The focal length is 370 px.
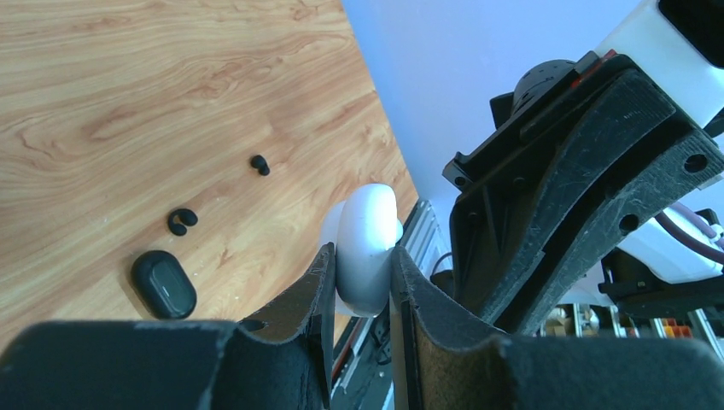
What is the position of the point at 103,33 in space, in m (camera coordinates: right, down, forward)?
(-0.232, -0.153, 0.320)

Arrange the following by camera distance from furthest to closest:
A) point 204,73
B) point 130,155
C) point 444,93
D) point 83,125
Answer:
point 444,93
point 204,73
point 130,155
point 83,125

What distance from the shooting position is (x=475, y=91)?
0.735 m

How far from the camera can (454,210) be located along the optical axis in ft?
0.628

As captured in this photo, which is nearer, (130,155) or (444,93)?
(130,155)

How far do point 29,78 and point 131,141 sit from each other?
7.7cm

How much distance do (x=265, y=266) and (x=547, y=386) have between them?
1.392ft

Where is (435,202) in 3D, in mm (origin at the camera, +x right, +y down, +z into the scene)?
(165, -16, 906)

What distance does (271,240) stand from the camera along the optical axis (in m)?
0.448

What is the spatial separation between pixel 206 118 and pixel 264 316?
14.70 inches

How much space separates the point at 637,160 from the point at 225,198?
366 millimetres

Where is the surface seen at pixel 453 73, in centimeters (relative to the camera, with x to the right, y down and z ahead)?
(16.9, -26.7, 73.0)

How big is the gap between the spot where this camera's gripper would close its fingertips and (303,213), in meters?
0.367

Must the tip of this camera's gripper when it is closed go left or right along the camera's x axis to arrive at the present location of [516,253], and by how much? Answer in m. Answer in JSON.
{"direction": "right", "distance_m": 0.060}

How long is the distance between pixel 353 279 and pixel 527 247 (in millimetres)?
70

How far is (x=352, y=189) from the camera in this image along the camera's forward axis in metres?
0.621

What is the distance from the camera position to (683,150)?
0.452 feet

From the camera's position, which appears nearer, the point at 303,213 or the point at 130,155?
the point at 130,155

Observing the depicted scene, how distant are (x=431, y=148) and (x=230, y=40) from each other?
1.626ft

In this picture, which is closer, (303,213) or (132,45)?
(132,45)

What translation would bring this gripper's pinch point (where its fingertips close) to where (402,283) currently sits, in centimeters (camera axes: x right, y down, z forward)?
(1.1, 0.4, -4.2)

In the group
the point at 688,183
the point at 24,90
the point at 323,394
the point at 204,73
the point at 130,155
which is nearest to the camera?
the point at 323,394

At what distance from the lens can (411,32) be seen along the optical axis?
28.19 inches

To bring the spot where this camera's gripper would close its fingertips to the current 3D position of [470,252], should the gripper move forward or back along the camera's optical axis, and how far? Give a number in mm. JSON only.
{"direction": "forward", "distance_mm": 30}

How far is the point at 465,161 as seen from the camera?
0.196 meters

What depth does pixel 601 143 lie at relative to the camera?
0.141 m

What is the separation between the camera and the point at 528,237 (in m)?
0.145
